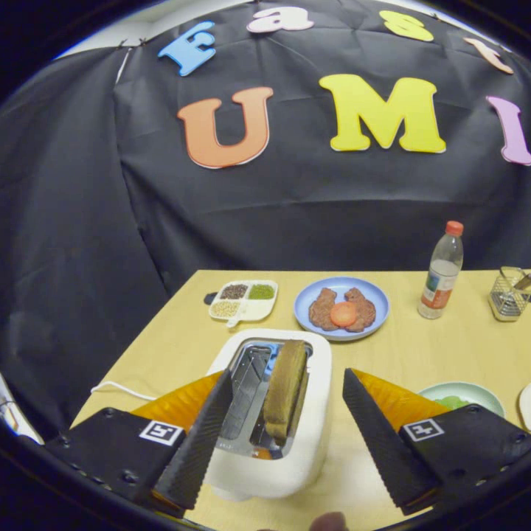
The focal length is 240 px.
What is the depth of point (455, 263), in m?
0.372
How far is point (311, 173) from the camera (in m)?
0.657
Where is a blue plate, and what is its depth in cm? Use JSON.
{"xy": [338, 285], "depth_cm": 58.8}
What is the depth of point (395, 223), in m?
0.683
